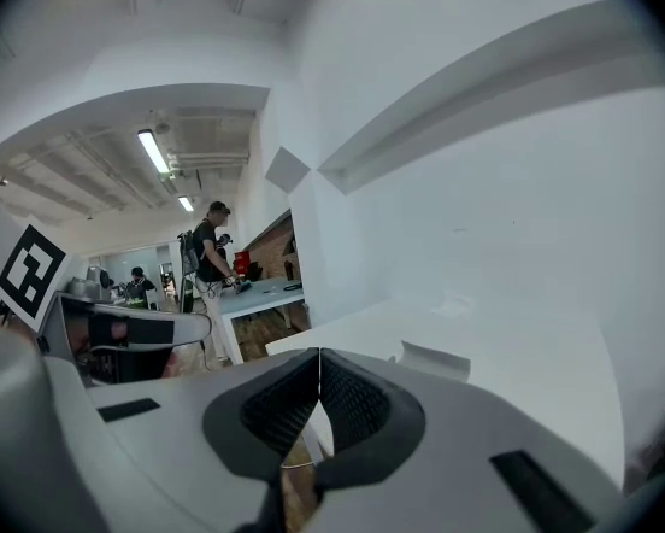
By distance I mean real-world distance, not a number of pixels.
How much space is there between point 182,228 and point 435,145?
559.1 centimetres

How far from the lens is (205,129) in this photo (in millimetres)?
2057

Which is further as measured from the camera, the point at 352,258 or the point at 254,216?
the point at 254,216

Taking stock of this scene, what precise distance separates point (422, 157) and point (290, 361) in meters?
0.771

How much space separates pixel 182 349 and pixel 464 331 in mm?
3130

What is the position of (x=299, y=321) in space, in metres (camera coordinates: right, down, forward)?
(-0.400, 0.671, 2.157)

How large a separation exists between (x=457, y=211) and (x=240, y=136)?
342.0 centimetres

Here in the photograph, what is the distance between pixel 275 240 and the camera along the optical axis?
2.454 m

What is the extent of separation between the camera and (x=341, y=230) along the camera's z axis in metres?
1.004

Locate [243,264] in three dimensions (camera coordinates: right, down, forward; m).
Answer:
(-1.929, -0.028, 3.721)

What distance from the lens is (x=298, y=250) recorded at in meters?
1.271

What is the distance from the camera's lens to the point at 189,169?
7.874ft

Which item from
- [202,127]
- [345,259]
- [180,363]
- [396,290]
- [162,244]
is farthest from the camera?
[162,244]

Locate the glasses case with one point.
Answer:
(435, 361)

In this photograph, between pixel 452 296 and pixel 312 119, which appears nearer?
pixel 452 296

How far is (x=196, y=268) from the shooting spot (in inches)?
52.40

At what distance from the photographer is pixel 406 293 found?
780 mm

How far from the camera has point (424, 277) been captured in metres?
0.692
